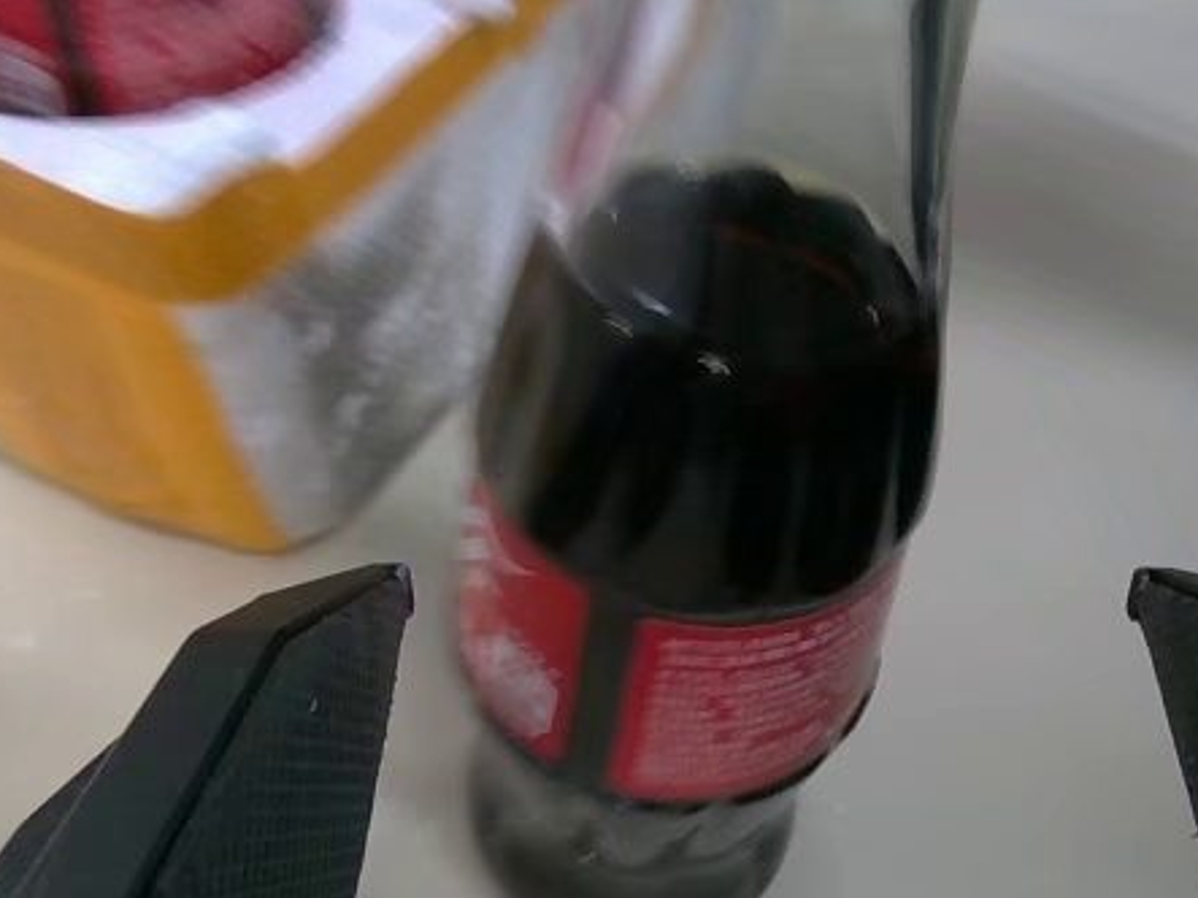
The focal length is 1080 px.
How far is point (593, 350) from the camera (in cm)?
10.3
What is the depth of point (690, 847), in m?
0.15
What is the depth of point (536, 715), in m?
0.13
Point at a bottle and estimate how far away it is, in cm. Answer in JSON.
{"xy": [709, 409], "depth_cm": 10.0}
